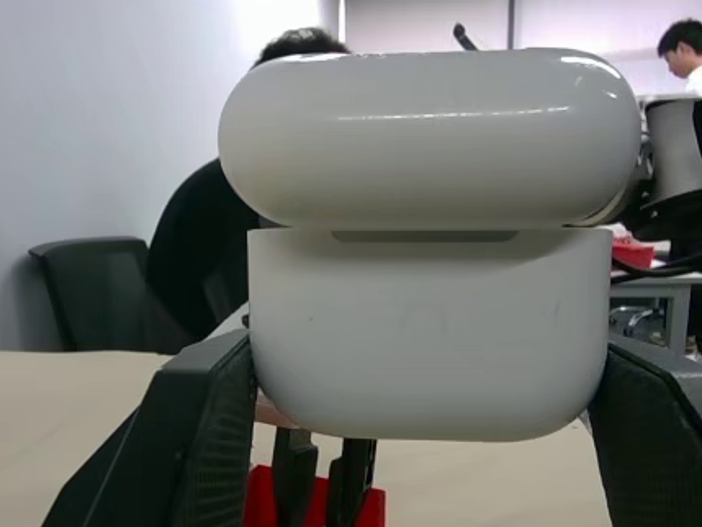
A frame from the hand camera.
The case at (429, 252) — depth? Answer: 8.6 cm.
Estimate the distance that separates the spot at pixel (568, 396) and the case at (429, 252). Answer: 2.7 cm.
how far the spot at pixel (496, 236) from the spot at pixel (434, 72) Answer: 2.2 cm.
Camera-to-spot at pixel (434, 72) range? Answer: 7.7 cm.
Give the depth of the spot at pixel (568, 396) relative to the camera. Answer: 8.4 cm.
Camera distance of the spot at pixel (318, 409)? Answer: 9.1 cm.
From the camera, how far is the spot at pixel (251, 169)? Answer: 8.0 cm.
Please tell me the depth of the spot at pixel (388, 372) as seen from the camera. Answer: 8.7 cm.
